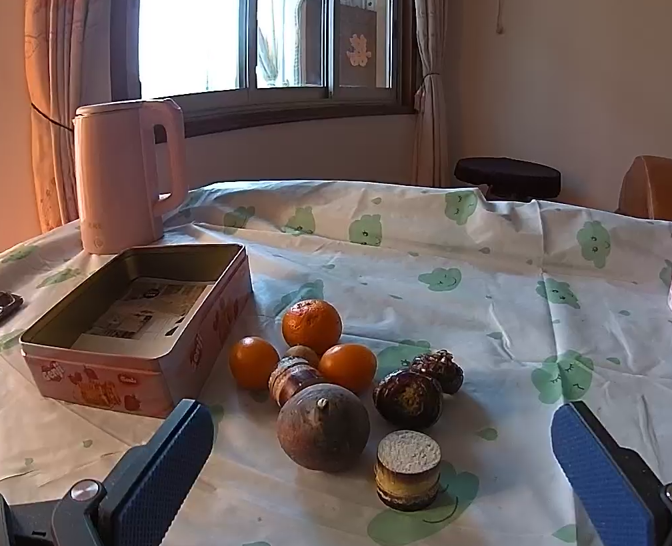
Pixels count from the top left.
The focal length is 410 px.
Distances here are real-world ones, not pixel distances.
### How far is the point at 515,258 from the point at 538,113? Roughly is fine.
Around 221 centimetres

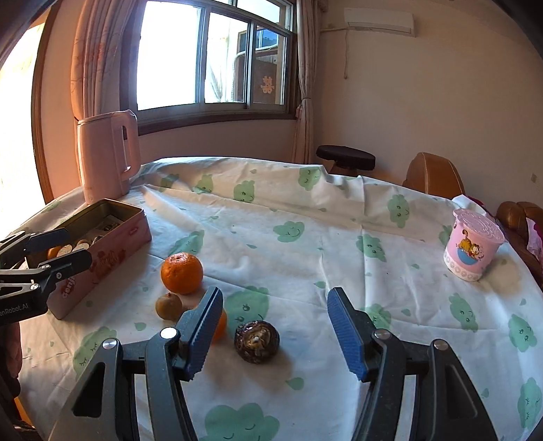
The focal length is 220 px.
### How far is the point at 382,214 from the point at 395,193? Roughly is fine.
Around 6 centimetres

